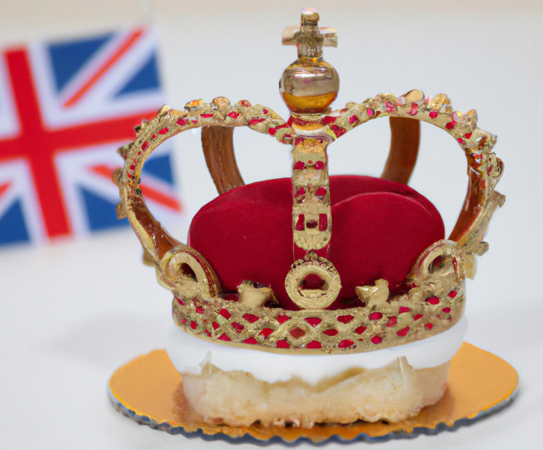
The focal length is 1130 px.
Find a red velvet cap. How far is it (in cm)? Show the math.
Location: (355, 240)
Edge pixels: (188, 238), (444, 229)
Size in the image = √((444 − 188)² + (238 − 229)²) = 256 px
Real size ≈ 8.8 cm
Distance from the camera = focal length × real size ÷ size in the image = 1130 × 8.8 ÷ 256 = 38.8 cm
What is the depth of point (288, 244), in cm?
38.5
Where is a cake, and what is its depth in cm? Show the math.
Location: (309, 272)
Edge pixels: (296, 425), (332, 31)
Size in the image = √((332 − 296)² + (425 − 31)²) = 396 px
Real size ≈ 13.5 cm
Distance from the camera = focal length × real size ÷ size in the image = 1130 × 13.5 ÷ 396 = 38.5 cm
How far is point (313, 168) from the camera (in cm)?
37.0
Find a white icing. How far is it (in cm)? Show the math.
Location: (307, 363)
Edge pixels: (172, 359), (455, 353)
Size in the image = √((455 − 172)² + (359 − 353)²) = 283 px
Real size ≈ 9.7 cm
Distance from the camera = focal length × real size ÷ size in the image = 1130 × 9.7 ÷ 283 = 38.7 cm
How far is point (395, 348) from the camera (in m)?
0.385
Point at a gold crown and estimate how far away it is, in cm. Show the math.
Location: (315, 215)
Edge pixels: (119, 207), (488, 221)
Size in the image = √((488 − 119)² + (221 − 207)²) = 369 px
Real size ≈ 12.5 cm
Distance from the camera = focal length × real size ÷ size in the image = 1130 × 12.5 ÷ 369 = 38.3 cm
